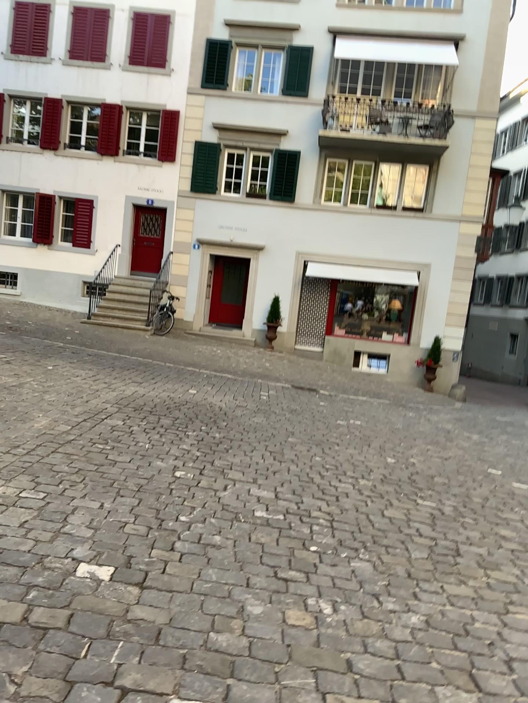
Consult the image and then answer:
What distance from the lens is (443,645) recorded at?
2428 mm

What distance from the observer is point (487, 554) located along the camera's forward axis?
3500 millimetres

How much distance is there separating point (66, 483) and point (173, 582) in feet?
4.28

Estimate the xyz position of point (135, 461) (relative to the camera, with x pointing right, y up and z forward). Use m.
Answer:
(-0.93, -0.86, 4.25)

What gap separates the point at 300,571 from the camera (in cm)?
287

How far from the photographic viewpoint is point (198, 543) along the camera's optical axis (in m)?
3.01

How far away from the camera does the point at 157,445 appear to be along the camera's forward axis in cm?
478

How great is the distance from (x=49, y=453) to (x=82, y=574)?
70.7 inches

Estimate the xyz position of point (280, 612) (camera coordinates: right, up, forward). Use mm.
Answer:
(73, -1128, 2455)

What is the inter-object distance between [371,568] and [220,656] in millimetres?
1196

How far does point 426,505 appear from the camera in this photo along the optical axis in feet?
14.2

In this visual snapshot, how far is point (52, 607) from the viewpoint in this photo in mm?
2240

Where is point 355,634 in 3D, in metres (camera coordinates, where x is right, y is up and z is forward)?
(0.37, -1.19, 2.39)

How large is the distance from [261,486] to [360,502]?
71cm

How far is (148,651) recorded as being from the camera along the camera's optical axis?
6.78 ft

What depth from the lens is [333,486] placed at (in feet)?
14.5
